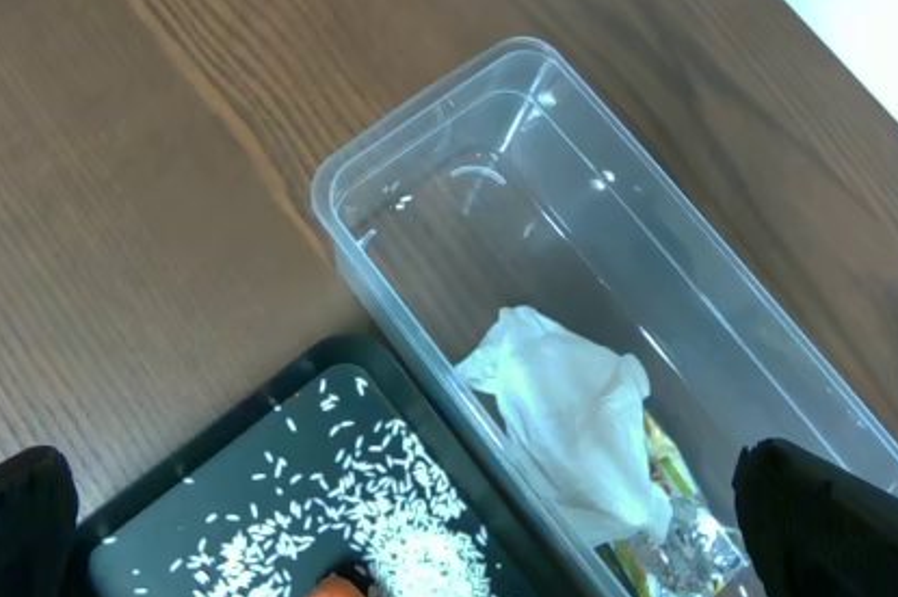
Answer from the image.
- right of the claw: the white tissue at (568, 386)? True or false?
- True.
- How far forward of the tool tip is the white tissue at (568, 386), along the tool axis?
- 21.7 centimetres.
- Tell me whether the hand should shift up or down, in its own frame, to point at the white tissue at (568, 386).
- Down.
